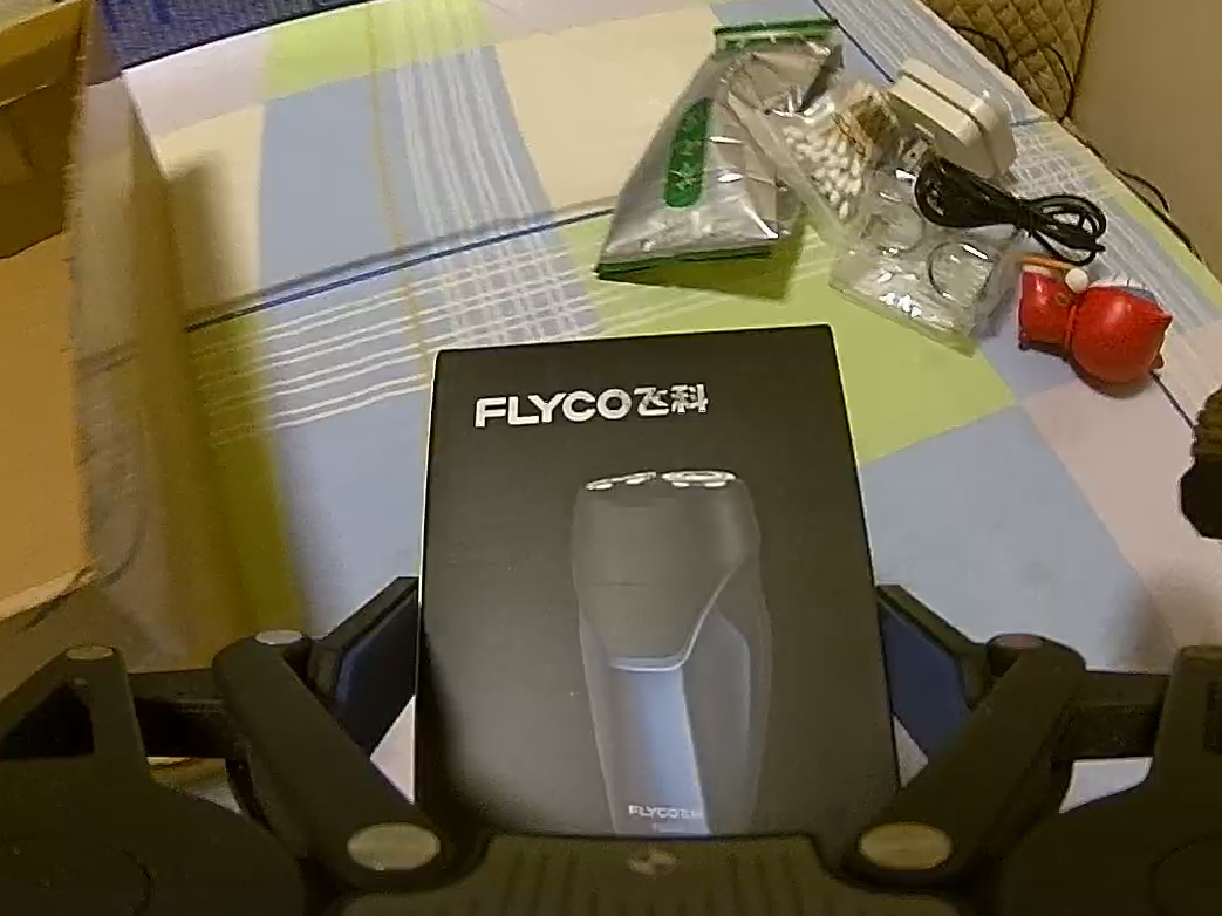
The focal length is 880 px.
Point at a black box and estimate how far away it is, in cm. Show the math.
Pixel: (646, 554)
Endpoints: (422, 590), (873, 590)
Apparent size = 873 - 422 = 451 px
Real size: about 7.5 cm
Depth = focal length * real size / apparent size = 880 * 7.5 / 451 = 14.6 cm
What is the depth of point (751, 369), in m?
0.161
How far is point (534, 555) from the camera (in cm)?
14.4
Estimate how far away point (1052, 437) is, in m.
0.336
